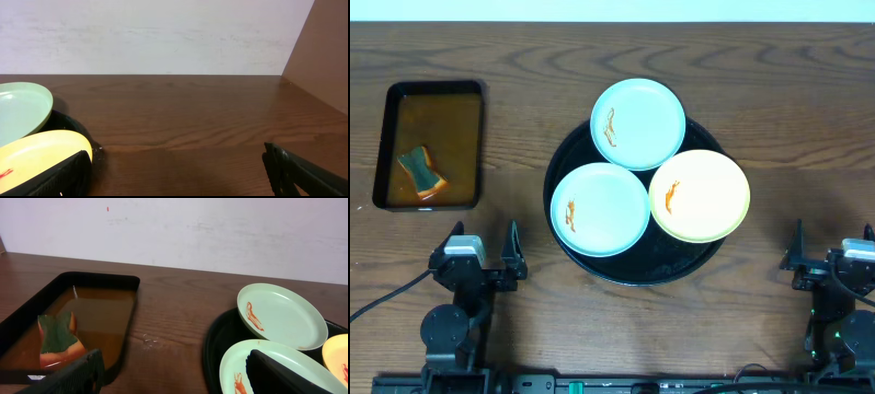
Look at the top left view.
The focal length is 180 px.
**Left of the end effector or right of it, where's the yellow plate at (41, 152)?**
left

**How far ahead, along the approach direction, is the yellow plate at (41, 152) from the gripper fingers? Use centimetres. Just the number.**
14.2

